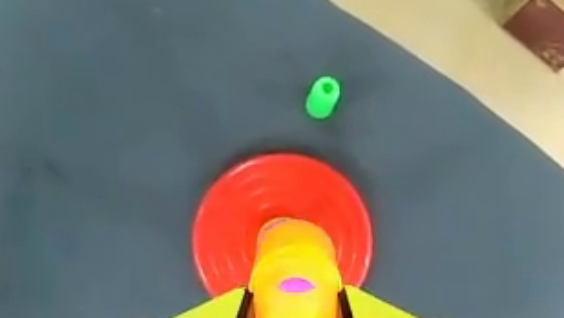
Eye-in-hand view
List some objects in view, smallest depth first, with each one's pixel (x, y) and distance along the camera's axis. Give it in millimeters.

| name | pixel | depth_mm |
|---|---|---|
| red plate | [230, 216] | 351 |
| green cylinder | [323, 95] | 353 |

